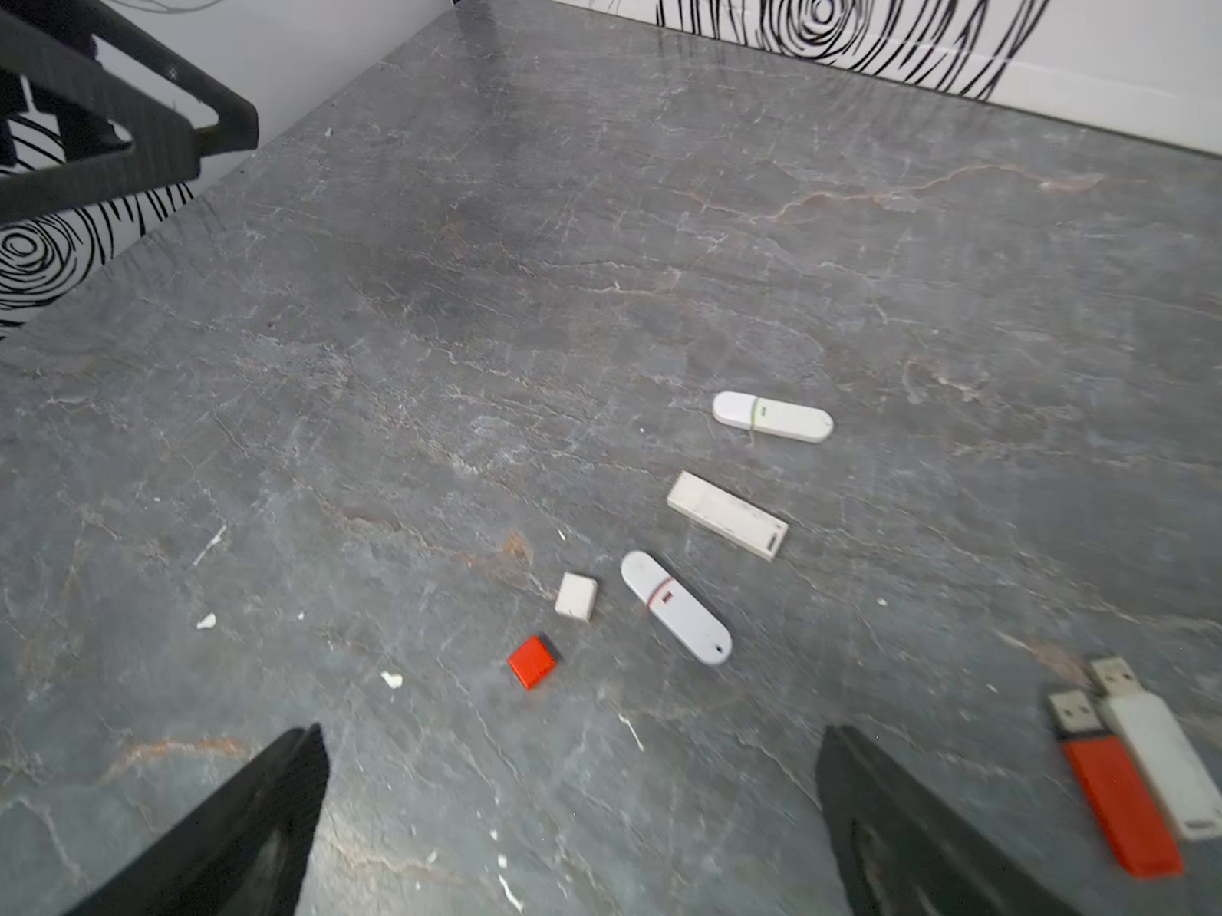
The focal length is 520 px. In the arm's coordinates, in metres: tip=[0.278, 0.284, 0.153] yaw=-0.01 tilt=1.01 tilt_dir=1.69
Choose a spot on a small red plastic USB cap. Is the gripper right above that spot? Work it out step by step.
Small red plastic USB cap: at (531, 661)
Spot straight below the gripper: (643, 772)
Offset right in the image ≈ -0.047 m
Offset up in the image ≈ 0.041 m
Image right, in the arm's axes = (cos(yaw), sin(yaw)) = (cos(-0.01), sin(-0.01)) = (1.000, -0.010)
Image up, in the arm's axes = (-sin(yaw), cos(yaw)) = (0.010, 1.000)
Move = offset right × image right + offset up × image up = -0.047 × (1.000, -0.010) + 0.041 × (0.010, 1.000) = (-0.047, 0.041) m
Target = tip + move = (0.278, 0.284) + (-0.047, 0.041) = (0.231, 0.325) m
Distance to move = √((-0.047)² + 0.041²) = 0.062 m
Lined up (within 0.02 m)? 0.062 ≥ 0.02, so no
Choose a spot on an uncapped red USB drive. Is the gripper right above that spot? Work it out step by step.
Uncapped red USB drive: at (1118, 796)
Spot straight below the gripper: (643, 772)
Offset right in the image ≈ 0.166 m
Offset up in the image ≈ -0.007 m
Image right, in the arm's axes = (cos(yaw), sin(yaw)) = (cos(-0.01), sin(-0.01)) = (1.000, -0.010)
Image up, in the arm's axes = (-sin(yaw), cos(yaw)) = (0.010, 1.000)
Move = offset right × image right + offset up × image up = 0.166 × (1.000, -0.010) + (-0.007) × (0.010, 1.000) = (0.166, -0.009) m
Target = tip + move = (0.278, 0.284) + (0.166, -0.009) = (0.444, 0.275) m
Distance to move = √(0.166² + (-0.009)²) = 0.166 m
Lined up (within 0.02 m)? 0.166 ≥ 0.02, so no
